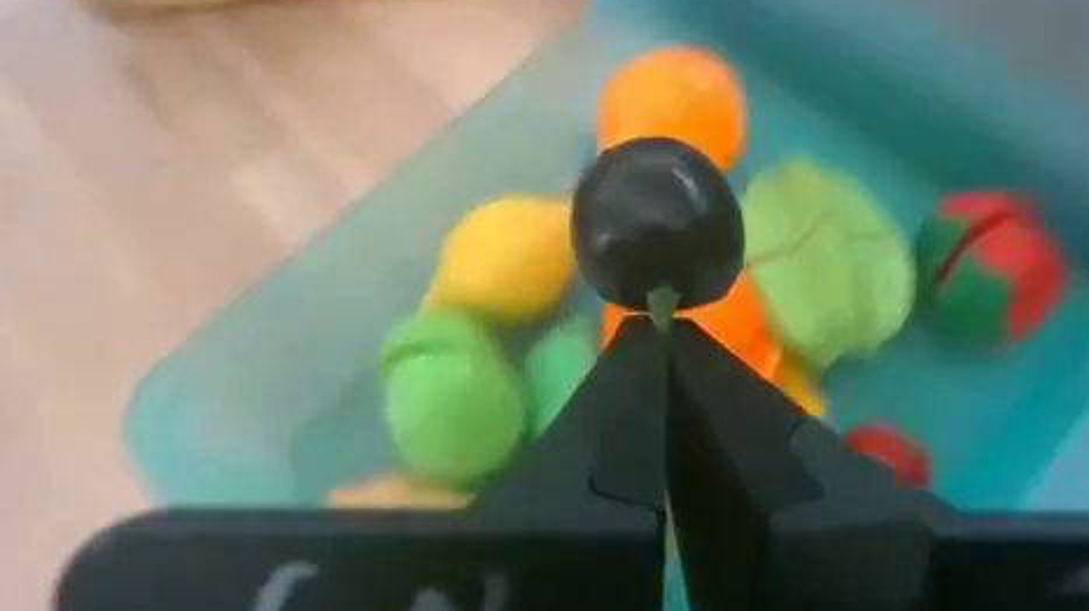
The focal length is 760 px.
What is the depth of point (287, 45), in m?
0.359
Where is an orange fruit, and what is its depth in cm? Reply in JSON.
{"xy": [672, 94], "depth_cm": 25.8}
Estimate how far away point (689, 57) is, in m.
0.263
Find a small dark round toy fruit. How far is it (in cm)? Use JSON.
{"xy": [656, 213], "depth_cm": 11.0}
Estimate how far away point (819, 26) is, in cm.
27.1
